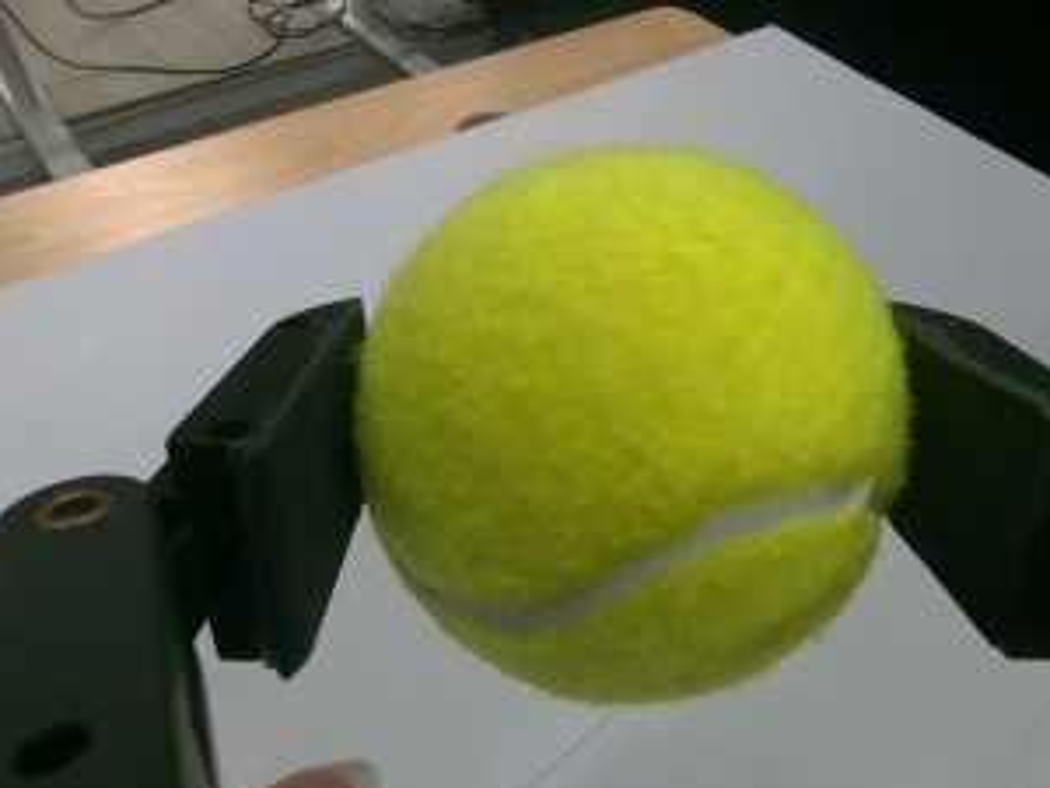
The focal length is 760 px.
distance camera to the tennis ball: 8 centimetres.
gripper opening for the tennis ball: 7 centimetres.
